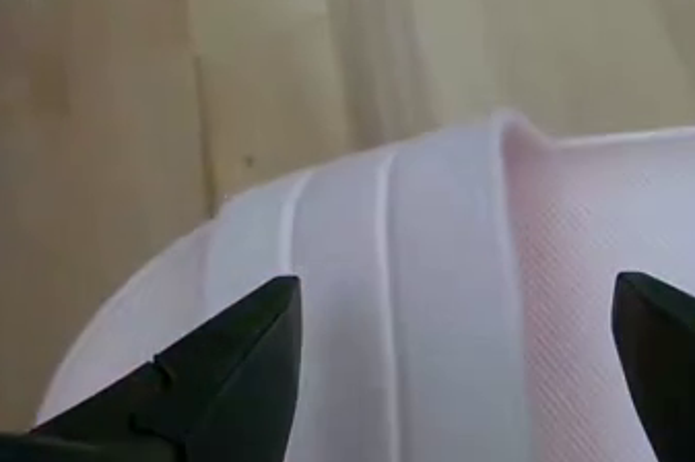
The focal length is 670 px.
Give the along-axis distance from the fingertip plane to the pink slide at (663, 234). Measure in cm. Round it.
4 cm
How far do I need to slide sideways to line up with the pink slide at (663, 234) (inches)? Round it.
2 in right
